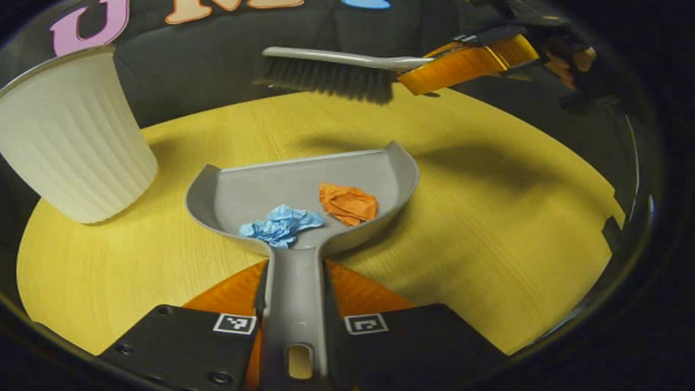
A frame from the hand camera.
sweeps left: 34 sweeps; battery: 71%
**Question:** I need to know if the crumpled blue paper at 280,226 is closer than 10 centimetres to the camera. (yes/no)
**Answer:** No

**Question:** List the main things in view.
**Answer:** Dustpan, brush, white bin, crumpled blue and orange pieces, grippers, colourful letters

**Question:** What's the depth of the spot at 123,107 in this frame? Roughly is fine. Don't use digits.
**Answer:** Seventeen centimetres

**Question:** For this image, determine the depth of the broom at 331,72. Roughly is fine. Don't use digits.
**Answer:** Twenty-one centimetres

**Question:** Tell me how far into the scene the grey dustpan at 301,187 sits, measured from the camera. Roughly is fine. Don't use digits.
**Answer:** Twenty-five centimetres

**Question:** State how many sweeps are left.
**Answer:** There are 34 sweeps left.

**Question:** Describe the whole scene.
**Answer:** A gripper holds a grey dustpan with crumpled blue and orange pieces in it, over a yellowish wood-grain surface. Another orange gripper holds a dark-bristled brush above the surface. A white ribbed bin stands on the left, and colourful letters are partly visible against the dark background.

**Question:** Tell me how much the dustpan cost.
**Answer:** Can't tell from the photo.

